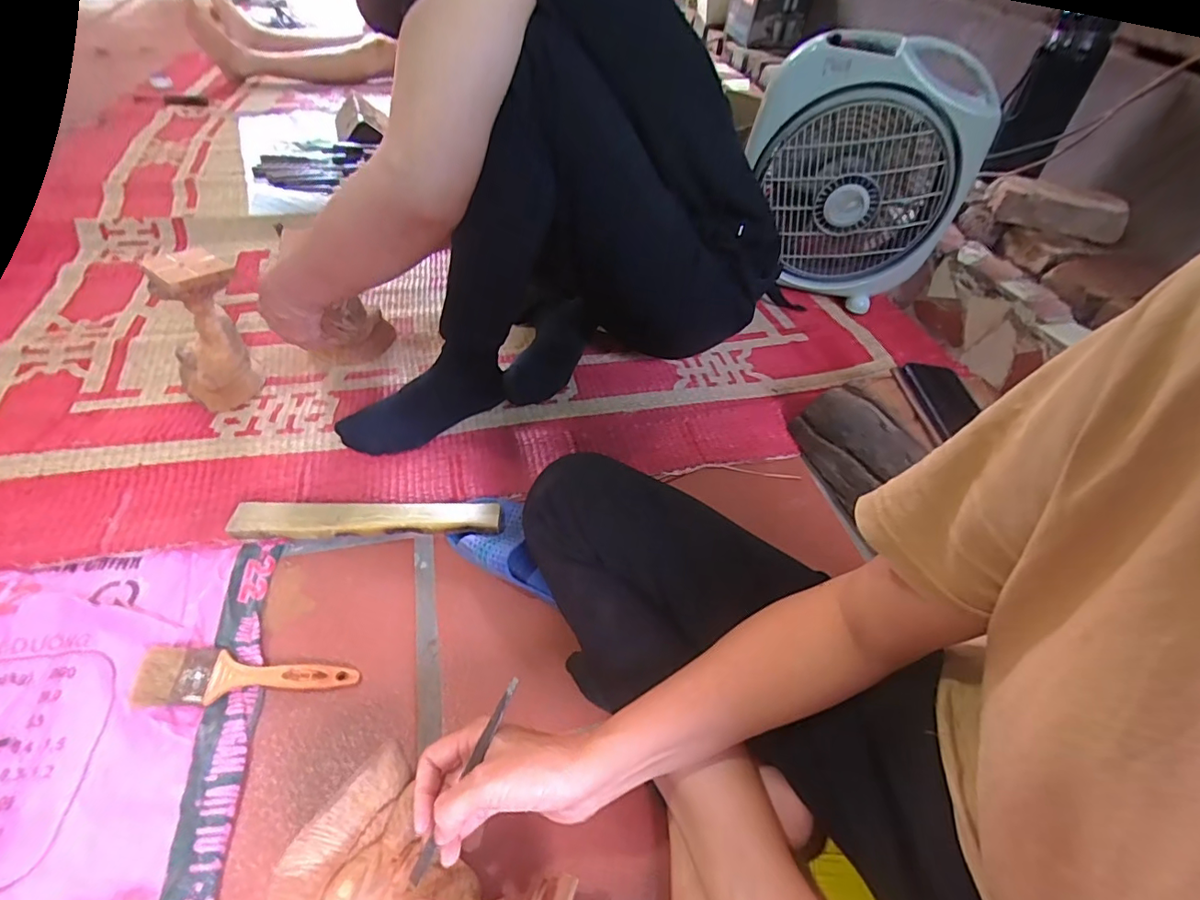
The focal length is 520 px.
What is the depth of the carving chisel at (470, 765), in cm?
35.6
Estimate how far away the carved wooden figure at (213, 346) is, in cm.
65.1
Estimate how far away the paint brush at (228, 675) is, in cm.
46.9
